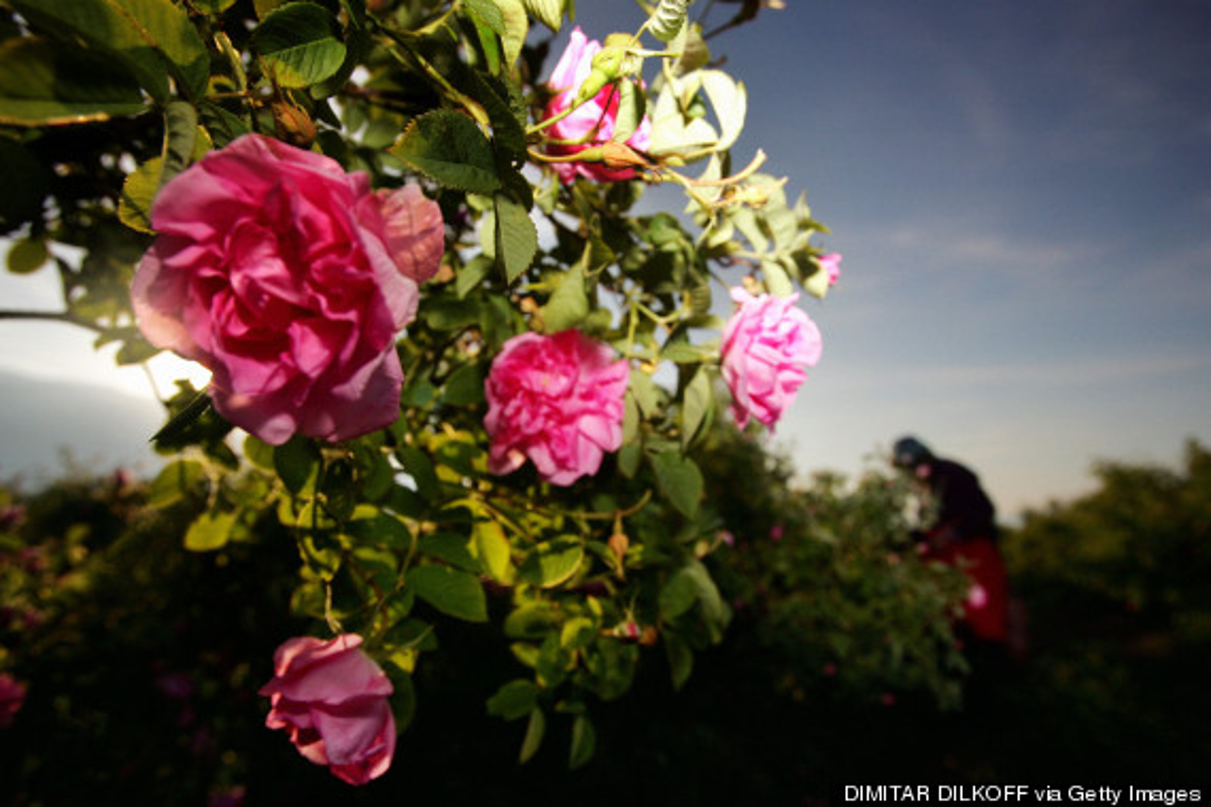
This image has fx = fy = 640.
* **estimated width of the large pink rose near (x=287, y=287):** 7.2 centimeters
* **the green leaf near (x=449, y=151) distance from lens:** 18.8 centimeters
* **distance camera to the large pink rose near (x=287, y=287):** 16.5 centimeters
